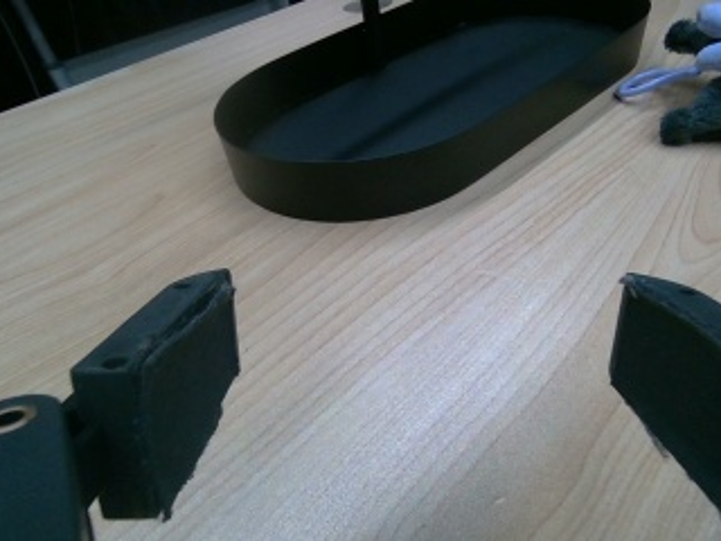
Question: How far from the camera would you say the tray at (429, 107) is?
Answer: ~29.1 cm

Question: How far from the camera would you say the point at (68, 249) is?
Answer: ~23.7 cm

Question: How far from the camera would you say the point at (280, 163) is?
Answer: ~21.4 cm

Question: How far from the camera would you say the point at (129, 233) is?
Answer: ~24.1 cm

